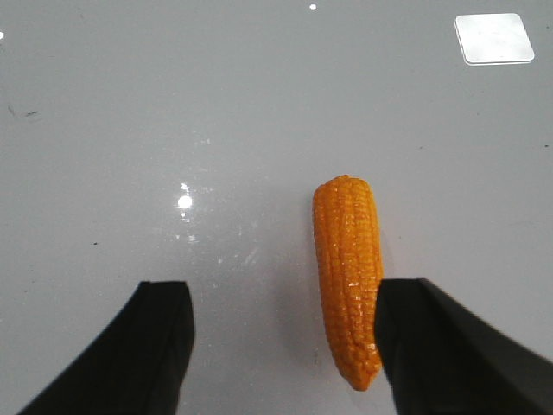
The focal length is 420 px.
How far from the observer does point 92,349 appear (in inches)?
3.35

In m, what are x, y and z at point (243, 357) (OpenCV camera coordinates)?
(-0.020, 0.105, 0.281)

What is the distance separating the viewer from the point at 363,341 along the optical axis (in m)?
0.25

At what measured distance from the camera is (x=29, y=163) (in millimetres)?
367

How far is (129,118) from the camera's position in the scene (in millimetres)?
387

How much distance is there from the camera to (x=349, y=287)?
0.850 feet

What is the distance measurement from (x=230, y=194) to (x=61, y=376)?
10.52 inches

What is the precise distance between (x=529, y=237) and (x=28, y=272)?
368mm

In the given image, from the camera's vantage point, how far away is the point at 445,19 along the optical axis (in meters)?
0.43

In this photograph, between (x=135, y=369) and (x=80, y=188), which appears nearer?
(x=135, y=369)

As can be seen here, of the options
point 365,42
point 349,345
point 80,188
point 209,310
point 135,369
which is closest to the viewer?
point 135,369

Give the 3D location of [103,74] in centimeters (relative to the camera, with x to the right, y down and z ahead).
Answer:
(-16.5, -11.9, 41.5)

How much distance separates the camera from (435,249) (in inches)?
12.24

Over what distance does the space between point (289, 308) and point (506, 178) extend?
0.652ft

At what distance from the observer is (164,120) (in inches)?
15.10

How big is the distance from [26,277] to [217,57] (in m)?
0.26

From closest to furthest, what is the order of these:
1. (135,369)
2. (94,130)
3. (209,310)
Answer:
(135,369), (209,310), (94,130)

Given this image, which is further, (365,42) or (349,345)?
(365,42)

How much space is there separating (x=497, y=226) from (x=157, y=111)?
0.976 feet

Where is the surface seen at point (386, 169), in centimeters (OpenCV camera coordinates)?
(9.2, -2.2, 34.6)

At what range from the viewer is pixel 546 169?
1.112 feet

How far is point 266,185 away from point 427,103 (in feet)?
0.53

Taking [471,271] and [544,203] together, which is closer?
[471,271]
